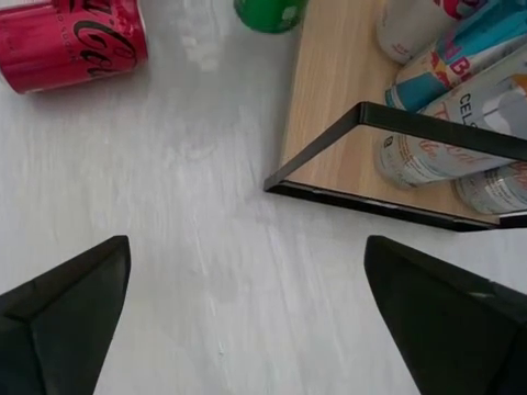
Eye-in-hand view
* **the red can left-right relation to gripper:** left
* **remaining gripper advance to the red can:** 0.20 metres
